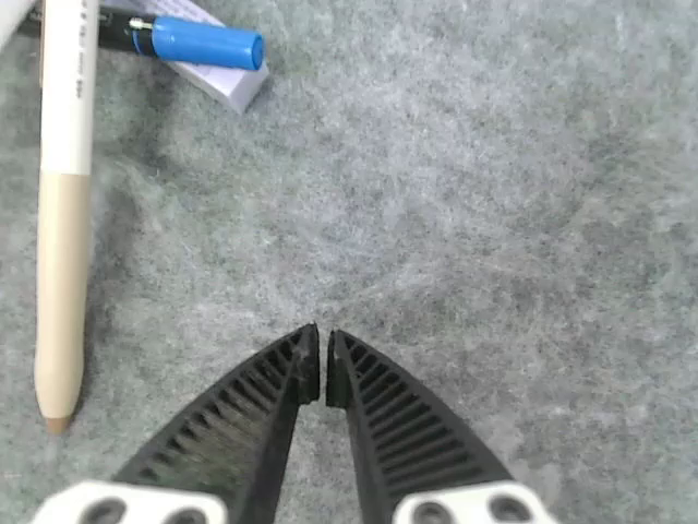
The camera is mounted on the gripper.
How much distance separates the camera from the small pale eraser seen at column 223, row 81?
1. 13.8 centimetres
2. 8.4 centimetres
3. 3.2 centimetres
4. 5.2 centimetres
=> 1
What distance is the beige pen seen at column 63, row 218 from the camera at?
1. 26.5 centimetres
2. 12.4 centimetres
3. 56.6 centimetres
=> 2
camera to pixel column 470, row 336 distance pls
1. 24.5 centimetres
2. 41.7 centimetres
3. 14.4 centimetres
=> 3
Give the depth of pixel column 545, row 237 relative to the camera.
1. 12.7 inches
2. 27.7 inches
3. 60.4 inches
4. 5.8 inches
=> 4
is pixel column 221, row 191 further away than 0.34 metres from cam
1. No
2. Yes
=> 1
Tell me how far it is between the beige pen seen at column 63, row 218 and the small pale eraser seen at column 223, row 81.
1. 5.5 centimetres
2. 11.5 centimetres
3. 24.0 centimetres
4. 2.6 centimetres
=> 1
